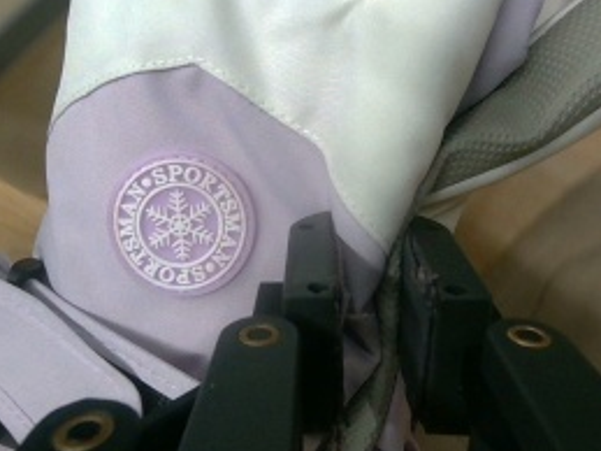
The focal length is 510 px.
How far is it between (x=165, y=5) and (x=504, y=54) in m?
0.075

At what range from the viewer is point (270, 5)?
0.110m

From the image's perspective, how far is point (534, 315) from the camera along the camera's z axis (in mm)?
180

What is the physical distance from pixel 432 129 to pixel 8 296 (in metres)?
0.106

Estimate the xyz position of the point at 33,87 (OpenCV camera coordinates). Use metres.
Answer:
(-0.122, -0.063, 0.235)

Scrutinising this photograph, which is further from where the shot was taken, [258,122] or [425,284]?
[258,122]

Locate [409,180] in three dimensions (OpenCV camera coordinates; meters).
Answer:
(0.022, -0.009, 0.103)

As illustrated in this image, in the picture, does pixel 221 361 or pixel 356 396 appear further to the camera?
pixel 356 396

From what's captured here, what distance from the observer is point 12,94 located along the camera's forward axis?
0.229 m

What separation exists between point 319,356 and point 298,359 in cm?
1.0

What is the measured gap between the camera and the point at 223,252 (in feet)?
0.374

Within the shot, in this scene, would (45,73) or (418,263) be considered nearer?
(418,263)

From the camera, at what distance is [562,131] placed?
0.100m

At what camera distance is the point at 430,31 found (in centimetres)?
9.6

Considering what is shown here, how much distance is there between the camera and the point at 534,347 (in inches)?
2.65

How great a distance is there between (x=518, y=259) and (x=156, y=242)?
14.0 centimetres

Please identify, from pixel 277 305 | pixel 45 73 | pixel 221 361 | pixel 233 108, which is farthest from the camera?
pixel 45 73

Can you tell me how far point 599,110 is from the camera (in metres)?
0.095

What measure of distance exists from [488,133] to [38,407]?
0.115 metres

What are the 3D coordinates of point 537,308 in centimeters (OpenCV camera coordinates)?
(8.7, 3.0, 18.1)

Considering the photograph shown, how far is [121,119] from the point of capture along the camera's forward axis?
11.2 centimetres

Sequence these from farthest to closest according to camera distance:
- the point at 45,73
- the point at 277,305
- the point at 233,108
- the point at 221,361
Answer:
the point at 45,73, the point at 233,108, the point at 277,305, the point at 221,361

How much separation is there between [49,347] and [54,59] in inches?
7.00
